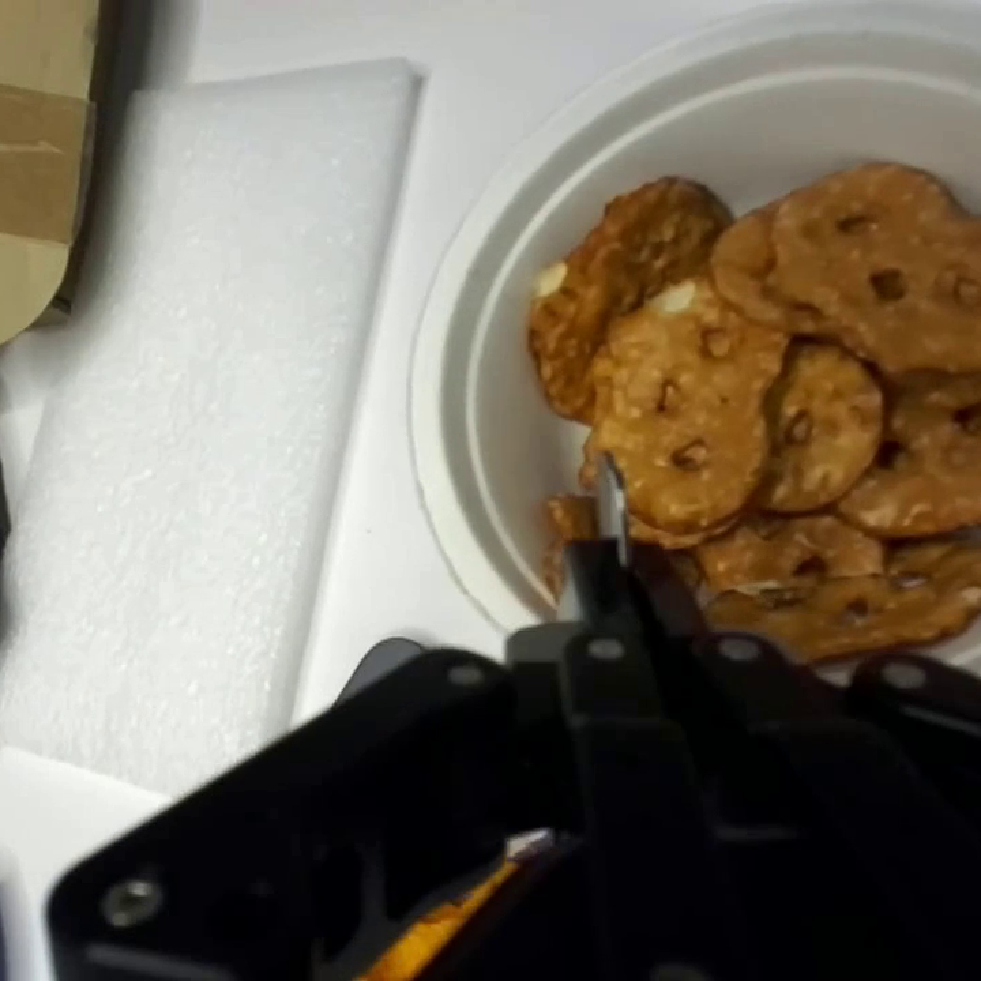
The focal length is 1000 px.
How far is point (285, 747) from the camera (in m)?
0.106
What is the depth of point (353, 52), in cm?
33.9
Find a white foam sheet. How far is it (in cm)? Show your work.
Position in the image: (168, 536)
Endpoints: (114, 776), (280, 75)
Apparent size = sqrt((280 - 114)^2 + (776 - 75)^2) = 720 px
Real size: about 23.3 cm
Distance from the camera = focal length * real size / apparent size = 1000 * 23.3 / 720 = 32.4 cm
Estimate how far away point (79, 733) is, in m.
0.302
